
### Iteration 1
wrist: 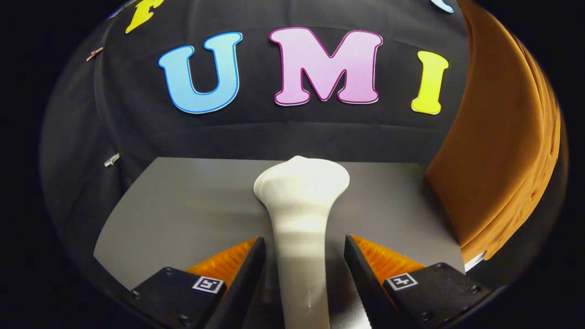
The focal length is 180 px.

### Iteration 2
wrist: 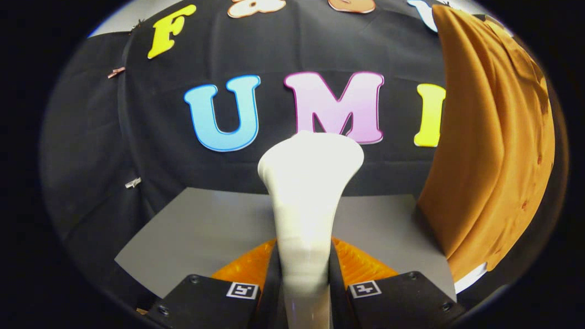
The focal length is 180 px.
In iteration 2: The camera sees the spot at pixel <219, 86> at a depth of 58.9 cm.
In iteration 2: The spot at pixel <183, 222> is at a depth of 30.3 cm.
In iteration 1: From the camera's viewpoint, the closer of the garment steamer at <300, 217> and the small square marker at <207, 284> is the small square marker.
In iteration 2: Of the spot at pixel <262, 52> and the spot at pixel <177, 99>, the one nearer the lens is the spot at pixel <262, 52>.
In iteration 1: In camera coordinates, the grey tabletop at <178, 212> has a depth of 22.1 cm.
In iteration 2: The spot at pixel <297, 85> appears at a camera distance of 57.2 cm.
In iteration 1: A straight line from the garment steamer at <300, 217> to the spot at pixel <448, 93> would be 80.2 cm long.
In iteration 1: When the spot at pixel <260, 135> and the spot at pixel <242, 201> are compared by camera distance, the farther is the spot at pixel <260, 135>.
